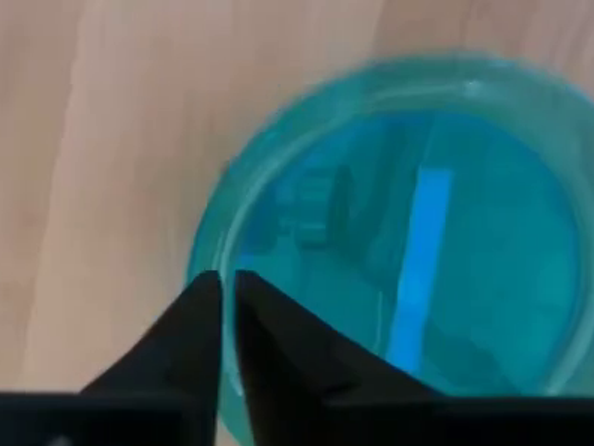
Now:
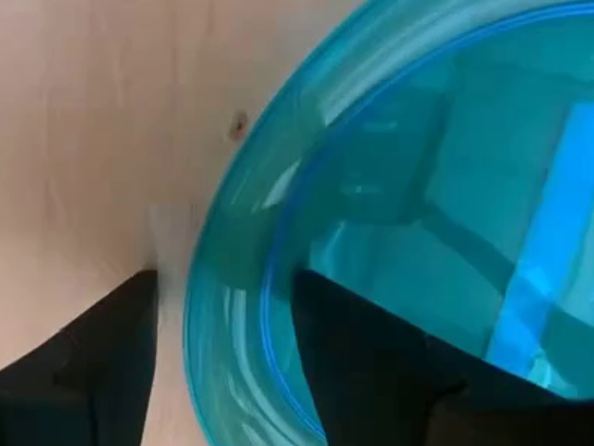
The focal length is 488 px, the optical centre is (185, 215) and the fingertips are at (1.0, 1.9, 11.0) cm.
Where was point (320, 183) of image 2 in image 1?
[265, 215]
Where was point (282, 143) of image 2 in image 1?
[238, 188]
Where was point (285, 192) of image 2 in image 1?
[242, 221]
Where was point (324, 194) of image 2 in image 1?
[267, 223]
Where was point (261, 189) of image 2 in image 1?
[227, 218]
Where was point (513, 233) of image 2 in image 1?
[390, 257]
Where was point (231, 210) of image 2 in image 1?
[210, 231]
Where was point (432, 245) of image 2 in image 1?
[341, 266]
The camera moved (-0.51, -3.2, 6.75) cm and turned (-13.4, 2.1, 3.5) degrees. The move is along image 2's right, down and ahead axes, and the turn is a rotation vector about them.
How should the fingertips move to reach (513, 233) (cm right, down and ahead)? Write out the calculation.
In image 1: (390, 257)
Lens distortion: small
Without the rotation = (390, 257) rotated by (13.4, -2.1, -3.5) degrees = (370, 130)
Parallax in x = 370 - 513 = -143 px
Pixels from centre = 370 - 185 = 185 px
Depth = (focal length * move right - pixels from centre * move ahead) / parallax = (488 * (-0.51) - 185 * 6.75) / (-143) = (-248.88 - 1248.75) / (-143) = -1497.63 / (-143) = 10.5 cm
Right of the camera = (x - centre x) * depth / focal length = (513 - 185) * 10.5 / 488 = 7.1 cm
Down from the camera = (y - centre y) * depth / focal length = (233 - 215) * 10.5 / 488 = 0.4 cm
From the fingertips = (right, down, depth) - fingertips = (7.1, 0.4, 10.5) - (1.0, 1.9, 11.0) = (6.1, -1.5, -0.5) cm
Would the fingertips close on that exact spot? no
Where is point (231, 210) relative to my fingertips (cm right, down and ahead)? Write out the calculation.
In image 1: (210, 231)
Lens distortion: small
Without the rotation = (210, 231) rotated by (13.4, -2.1, -3.5) degrees = (190, 115)
Parallax in y = 115 - 210 = -95 px
Pixels from centre = 115 - 215 = -100 px
Depth = (focal length * move down - pixels from centre * move ahead) / parallax = (488 * (-3.2) - (-100) * 6.75) / (-95) = (-1561.6 - (-675)) / (-95) = -886.6 / (-95) = 9.3 cm
Right of the camera = (x - centre x) * depth / focal length = (231 - 185) * 9.3 / 488 = 0.9 cm
Down from the camera = (y - centre y) * depth / focal length = (210 - 215) * 9.3 / 488 = -0.1 cm
From the fingertips = (right, down, depth) - fingertips = (0.9, -0.1, 9.3) - (1.0, 1.9, 11.0) = (-0.1, -2.0, -1.7) cm
Would the fingertips close on that exact spot? no
